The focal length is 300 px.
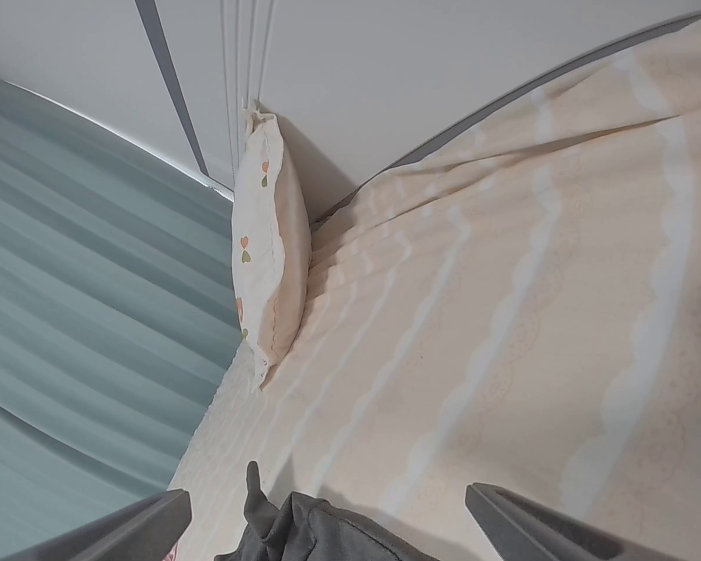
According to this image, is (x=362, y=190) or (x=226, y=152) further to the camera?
(x=226, y=152)

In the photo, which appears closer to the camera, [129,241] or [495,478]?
[495,478]

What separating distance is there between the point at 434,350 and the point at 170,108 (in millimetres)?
777

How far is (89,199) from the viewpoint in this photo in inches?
44.81

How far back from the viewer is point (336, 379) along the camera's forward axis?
27.2 centimetres

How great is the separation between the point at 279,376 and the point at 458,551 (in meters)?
0.353

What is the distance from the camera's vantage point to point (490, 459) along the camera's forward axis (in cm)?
11.0

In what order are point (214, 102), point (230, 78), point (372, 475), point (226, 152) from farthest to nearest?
point (226, 152) → point (214, 102) → point (230, 78) → point (372, 475)

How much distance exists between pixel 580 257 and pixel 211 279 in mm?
1448

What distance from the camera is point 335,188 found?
585mm

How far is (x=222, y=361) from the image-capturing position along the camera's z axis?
4.454 ft

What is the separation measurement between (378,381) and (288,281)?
0.918 ft

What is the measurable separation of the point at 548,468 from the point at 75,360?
1751 mm

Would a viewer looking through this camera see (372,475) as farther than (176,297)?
No

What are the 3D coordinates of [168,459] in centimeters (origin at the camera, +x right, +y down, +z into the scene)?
(-94.4, 89.9, 122.0)

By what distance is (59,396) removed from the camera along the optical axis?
1040mm

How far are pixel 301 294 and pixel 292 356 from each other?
0.382ft

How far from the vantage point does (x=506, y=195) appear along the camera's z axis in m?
0.202

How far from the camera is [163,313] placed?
1268mm

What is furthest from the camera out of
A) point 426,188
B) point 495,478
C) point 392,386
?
point 426,188

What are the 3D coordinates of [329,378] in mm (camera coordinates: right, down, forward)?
(-20, 96, 286)

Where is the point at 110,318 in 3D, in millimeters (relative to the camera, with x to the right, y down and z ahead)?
(-1130, 135, 1168)

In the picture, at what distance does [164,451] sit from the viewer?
1218 mm
